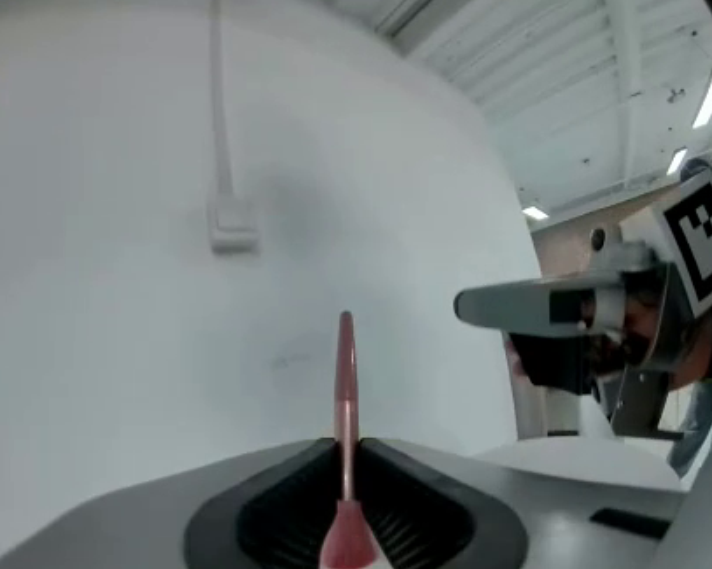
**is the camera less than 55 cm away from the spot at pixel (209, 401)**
Yes.

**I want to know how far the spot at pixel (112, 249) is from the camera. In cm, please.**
33.5

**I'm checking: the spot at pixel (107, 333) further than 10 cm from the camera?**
Yes.

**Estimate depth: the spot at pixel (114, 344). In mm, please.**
307

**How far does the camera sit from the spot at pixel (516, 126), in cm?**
223.9

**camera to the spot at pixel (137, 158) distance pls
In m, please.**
0.384

